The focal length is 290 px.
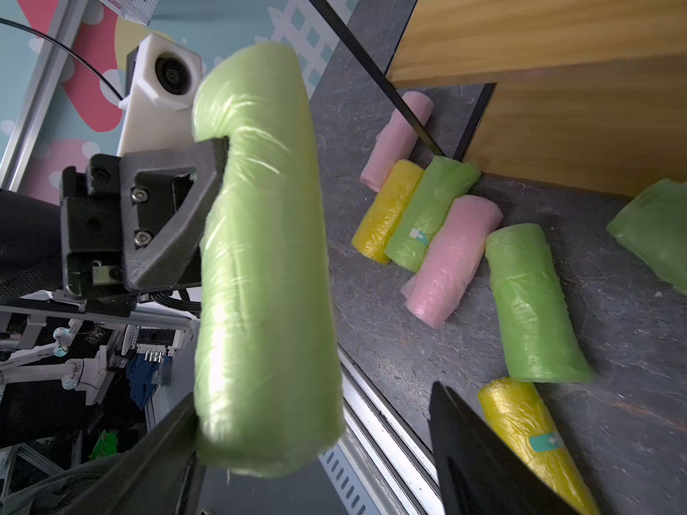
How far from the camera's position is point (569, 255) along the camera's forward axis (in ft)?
0.998

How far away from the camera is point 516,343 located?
274mm

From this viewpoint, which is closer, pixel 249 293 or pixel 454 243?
pixel 249 293

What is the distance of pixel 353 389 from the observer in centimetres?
41.1

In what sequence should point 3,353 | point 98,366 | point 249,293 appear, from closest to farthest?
point 249,293 < point 3,353 < point 98,366

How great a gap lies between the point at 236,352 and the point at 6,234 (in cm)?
18.7

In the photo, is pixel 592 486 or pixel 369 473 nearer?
pixel 592 486

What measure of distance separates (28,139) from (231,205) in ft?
1.961

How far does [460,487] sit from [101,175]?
192mm

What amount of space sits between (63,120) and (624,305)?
78.7 centimetres

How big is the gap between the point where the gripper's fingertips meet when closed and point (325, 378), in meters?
0.023

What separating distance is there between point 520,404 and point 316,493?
0.300 metres

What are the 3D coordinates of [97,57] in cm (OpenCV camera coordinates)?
(-41.8, -31.6, 44.2)

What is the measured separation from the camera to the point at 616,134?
11.74 inches

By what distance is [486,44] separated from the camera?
0.214m

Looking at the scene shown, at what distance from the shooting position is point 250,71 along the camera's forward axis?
0.104 metres

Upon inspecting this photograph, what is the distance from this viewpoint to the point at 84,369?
99.6cm

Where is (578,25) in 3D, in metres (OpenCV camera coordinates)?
(0.138, -0.128, 0.181)

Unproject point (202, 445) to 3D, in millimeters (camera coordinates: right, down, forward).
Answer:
(-36, 45, 72)

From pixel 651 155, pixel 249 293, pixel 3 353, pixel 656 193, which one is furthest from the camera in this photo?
pixel 3 353

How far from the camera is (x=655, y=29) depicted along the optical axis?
159 millimetres

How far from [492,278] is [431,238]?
77 mm

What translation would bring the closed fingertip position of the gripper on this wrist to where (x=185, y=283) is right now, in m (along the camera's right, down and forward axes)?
(-0.076, -0.035, 0.051)

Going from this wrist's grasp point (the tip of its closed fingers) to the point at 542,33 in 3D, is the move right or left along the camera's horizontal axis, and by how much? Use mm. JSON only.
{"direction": "right", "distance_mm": 135}

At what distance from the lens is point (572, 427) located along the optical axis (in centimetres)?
27.4

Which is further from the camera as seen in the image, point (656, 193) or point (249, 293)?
point (656, 193)

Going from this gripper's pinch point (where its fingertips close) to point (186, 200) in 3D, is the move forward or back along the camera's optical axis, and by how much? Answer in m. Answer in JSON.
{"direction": "forward", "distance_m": 0.019}
